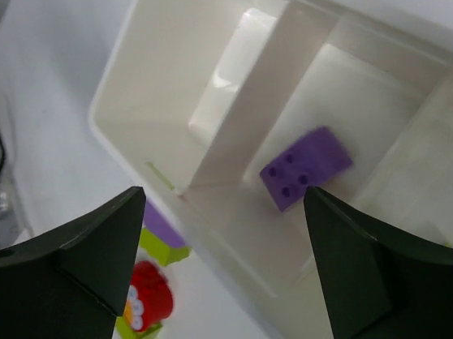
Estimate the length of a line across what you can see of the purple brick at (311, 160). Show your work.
Real size ≈ 5.9 cm
Endpoints: (267, 190), (340, 142)
Size in the image = sqrt((340 - 267)^2 + (190 - 142)^2) = 87 px
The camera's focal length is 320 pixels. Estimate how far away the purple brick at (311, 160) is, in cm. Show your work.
Distance from the camera = focal length * real size / size in the image = 320 * 5.9 / 87 = 21.7 cm
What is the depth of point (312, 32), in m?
0.199
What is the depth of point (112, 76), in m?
0.220
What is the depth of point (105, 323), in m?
0.102
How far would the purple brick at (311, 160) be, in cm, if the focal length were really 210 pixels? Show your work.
Distance from the camera = focal length * real size / size in the image = 210 * 5.9 / 87 = 14.2 cm
